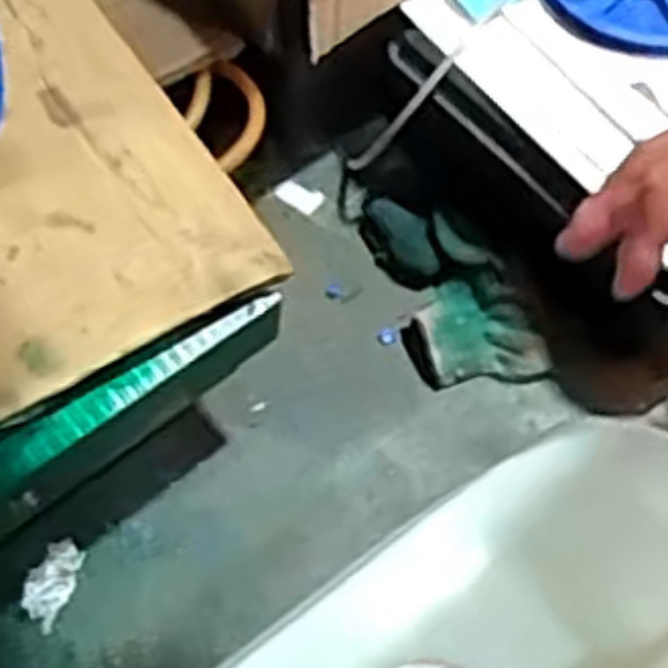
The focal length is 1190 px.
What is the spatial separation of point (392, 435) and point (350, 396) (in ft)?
0.142

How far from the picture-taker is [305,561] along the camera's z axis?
84.7 centimetres

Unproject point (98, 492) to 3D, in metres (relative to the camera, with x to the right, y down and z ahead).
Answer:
(-0.165, 0.111, 0.836)

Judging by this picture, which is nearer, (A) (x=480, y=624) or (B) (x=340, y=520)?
(A) (x=480, y=624)

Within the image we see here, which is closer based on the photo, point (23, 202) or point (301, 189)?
point (23, 202)

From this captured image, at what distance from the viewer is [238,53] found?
0.859m

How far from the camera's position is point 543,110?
0.894 meters

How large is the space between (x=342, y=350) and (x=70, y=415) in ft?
0.895

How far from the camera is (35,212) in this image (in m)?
0.737

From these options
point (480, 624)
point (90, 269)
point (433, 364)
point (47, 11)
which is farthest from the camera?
point (433, 364)

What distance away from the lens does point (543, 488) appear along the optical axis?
1.495 feet

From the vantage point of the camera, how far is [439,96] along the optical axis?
2.882 ft

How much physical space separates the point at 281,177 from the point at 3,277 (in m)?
0.337

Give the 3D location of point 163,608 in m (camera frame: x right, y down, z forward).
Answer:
(-0.116, 0.186, 0.815)

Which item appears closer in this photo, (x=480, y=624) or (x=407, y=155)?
(x=480, y=624)

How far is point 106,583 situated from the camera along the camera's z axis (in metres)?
0.815

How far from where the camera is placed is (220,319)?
743mm

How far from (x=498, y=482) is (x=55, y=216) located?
0.384 m

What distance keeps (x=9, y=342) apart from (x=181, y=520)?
0.696 feet

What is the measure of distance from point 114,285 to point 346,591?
0.328 meters

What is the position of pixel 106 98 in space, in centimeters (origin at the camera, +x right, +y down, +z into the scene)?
(-15.4, -15.9, 79.0)

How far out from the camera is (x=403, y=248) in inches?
37.03

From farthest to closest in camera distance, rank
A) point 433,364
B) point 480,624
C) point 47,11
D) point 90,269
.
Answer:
point 433,364, point 47,11, point 90,269, point 480,624
